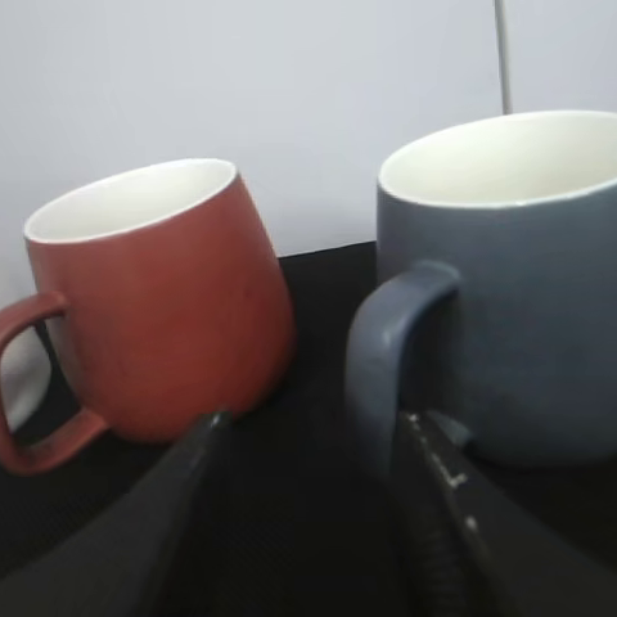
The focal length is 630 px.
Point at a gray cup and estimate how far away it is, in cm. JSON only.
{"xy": [530, 314], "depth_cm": 15.0}
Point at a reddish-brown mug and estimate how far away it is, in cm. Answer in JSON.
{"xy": [153, 257], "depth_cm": 20.1}
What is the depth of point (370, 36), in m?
0.32
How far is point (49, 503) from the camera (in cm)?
21.5
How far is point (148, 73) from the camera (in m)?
0.34
